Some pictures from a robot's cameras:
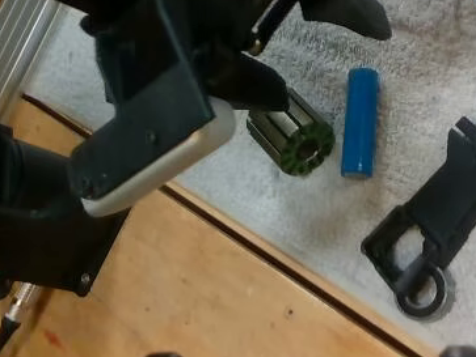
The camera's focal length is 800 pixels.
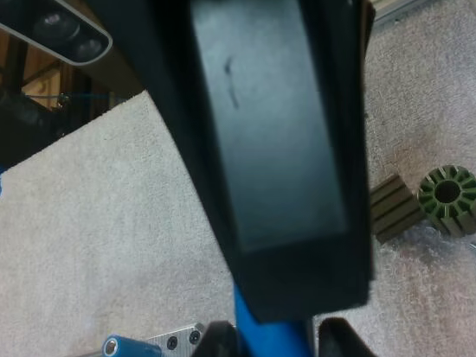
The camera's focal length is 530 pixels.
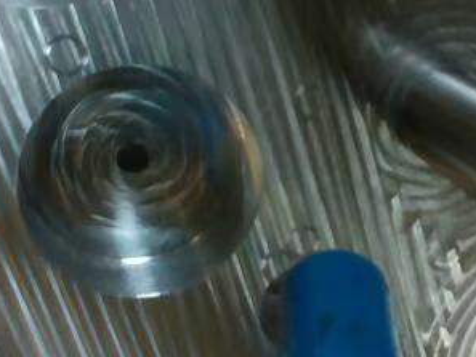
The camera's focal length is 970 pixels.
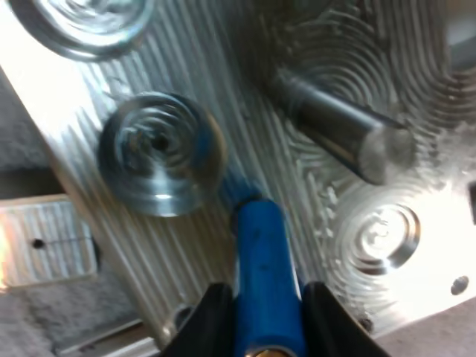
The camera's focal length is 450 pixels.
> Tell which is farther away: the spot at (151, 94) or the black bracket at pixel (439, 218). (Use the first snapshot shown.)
the black bracket at pixel (439, 218)
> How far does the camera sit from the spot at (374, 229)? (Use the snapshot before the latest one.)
17.8 cm
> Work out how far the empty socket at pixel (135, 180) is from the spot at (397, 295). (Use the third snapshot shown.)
5.4 cm
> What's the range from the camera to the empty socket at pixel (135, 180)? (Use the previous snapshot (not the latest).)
17.0 cm
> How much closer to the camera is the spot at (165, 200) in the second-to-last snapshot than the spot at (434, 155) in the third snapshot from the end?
24.5 cm
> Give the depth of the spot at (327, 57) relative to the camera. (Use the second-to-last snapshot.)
16.5 cm
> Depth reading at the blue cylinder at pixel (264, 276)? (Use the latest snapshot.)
10.4 cm
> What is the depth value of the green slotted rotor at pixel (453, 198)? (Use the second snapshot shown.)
36.0 cm
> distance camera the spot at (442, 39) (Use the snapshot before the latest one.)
16.9 cm
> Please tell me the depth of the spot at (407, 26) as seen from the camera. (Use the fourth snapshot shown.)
14.8 cm
